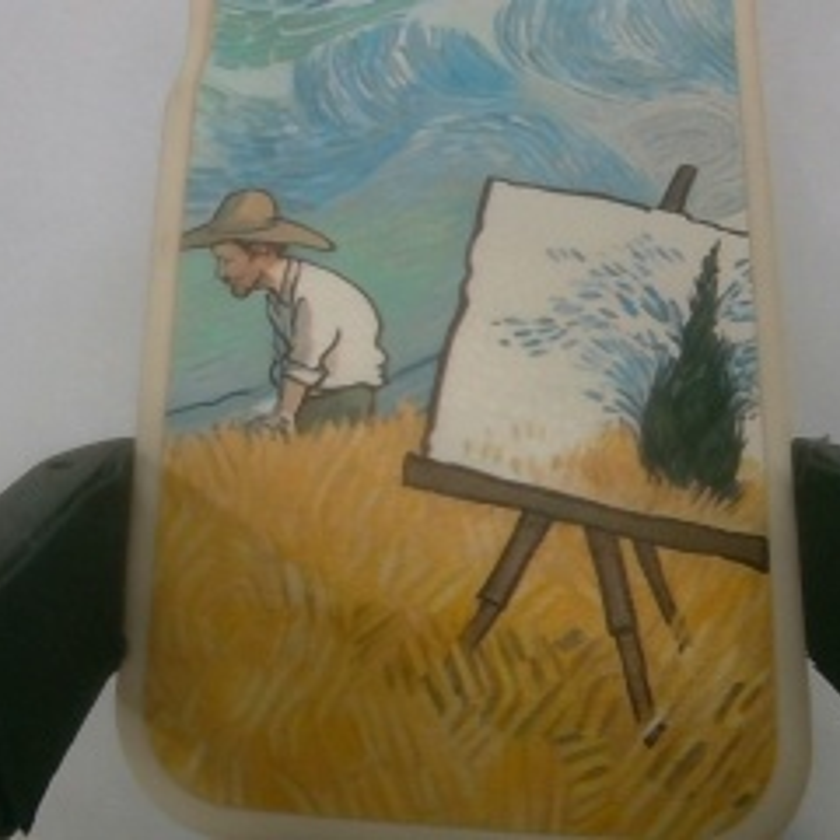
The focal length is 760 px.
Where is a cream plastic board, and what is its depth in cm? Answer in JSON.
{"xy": [467, 635], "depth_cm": 7.6}
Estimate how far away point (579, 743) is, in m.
0.075
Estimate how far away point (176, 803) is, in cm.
8.0
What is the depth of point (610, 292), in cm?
8.3
